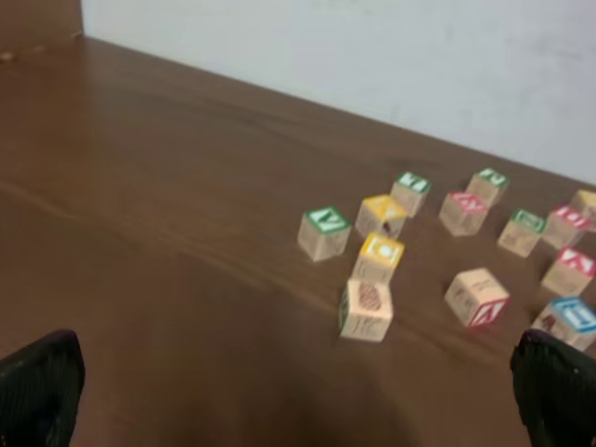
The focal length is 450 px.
Question: Check the distance from my fingertips to the yellow-topped cube at (x=381, y=251).
Answer: around 26.6cm

Question: Check the distance from my fingertips to the white blue-L cube at (x=569, y=320).
Answer: around 31.0cm

